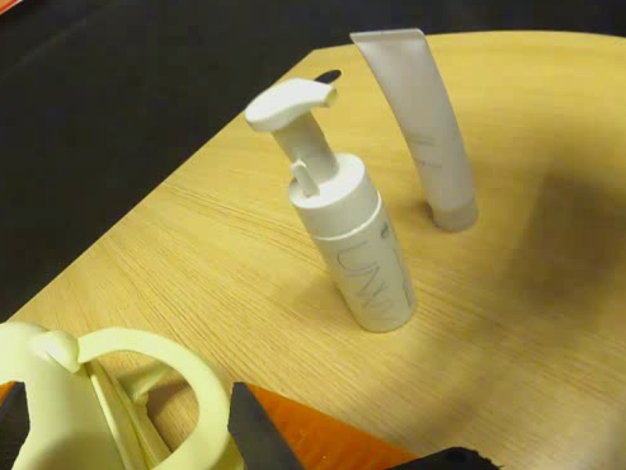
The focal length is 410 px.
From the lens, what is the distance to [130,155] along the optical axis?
0.619 meters

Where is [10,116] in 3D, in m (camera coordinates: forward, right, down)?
(0.447, -0.423, -0.207)

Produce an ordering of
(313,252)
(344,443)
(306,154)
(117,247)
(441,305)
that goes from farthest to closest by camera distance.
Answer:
1. (117,247)
2. (313,252)
3. (441,305)
4. (306,154)
5. (344,443)

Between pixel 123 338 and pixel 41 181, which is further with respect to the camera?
pixel 41 181

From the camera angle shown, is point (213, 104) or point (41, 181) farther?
point (213, 104)

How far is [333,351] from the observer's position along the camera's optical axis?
0.316 meters

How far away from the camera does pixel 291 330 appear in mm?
346

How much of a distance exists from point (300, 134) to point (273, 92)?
28 mm

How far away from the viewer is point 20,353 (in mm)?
187

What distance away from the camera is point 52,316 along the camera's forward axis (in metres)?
0.494

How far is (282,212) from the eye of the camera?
1.582ft

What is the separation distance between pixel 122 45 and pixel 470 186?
1.838 feet

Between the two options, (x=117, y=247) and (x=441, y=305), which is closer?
(x=441, y=305)

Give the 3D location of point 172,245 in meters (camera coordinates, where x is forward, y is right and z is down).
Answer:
(0.519, -0.188, 0.017)

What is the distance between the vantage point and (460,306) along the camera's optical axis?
1.001 ft

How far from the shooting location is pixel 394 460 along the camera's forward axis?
98 mm

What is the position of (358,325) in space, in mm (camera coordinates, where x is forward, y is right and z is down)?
(327, 41, 81)

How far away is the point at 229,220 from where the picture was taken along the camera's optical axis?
51.4 cm

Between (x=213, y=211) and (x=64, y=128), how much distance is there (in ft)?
0.928

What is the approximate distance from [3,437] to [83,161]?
0.589 meters

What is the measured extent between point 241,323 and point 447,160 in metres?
0.243

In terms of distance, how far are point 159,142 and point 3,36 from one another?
0.338 metres

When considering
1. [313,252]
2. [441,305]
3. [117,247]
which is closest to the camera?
[441,305]
